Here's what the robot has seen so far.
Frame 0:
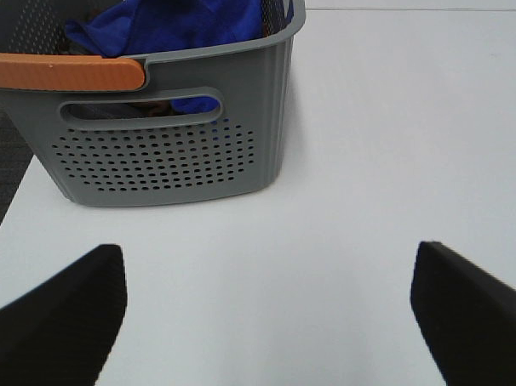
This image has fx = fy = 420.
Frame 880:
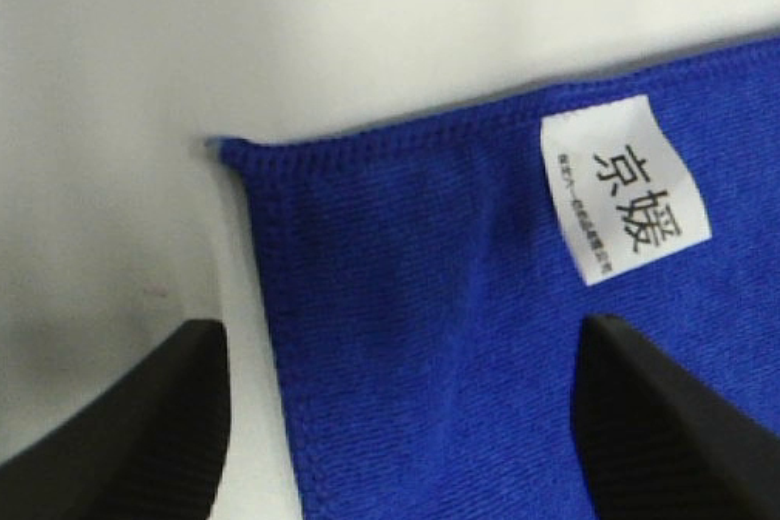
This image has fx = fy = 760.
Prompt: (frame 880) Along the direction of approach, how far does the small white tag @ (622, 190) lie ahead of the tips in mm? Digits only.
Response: 31

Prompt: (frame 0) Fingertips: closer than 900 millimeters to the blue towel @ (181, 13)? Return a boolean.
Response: true

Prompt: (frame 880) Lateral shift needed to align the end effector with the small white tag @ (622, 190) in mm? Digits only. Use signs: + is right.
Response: 43

